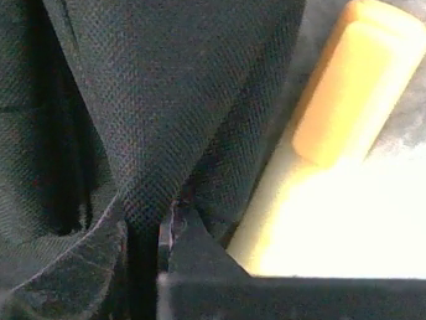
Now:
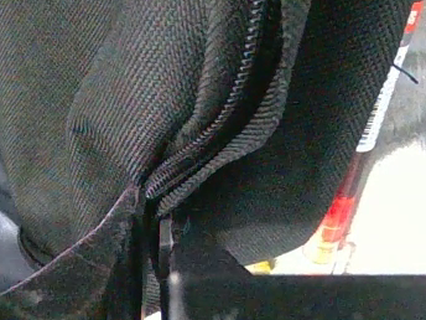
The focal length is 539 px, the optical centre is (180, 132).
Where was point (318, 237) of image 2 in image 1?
out of view
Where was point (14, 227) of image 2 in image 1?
out of view
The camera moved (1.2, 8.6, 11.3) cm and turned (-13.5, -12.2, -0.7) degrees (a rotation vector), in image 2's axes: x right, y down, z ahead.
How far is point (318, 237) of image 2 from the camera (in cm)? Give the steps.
Same point in image 1: out of view, so can't triangulate
Depth by eye ≈ 16.3 cm
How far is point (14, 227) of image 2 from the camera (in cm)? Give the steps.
Same point in image 1: out of view, so can't triangulate
Depth by eye ≈ 22.0 cm
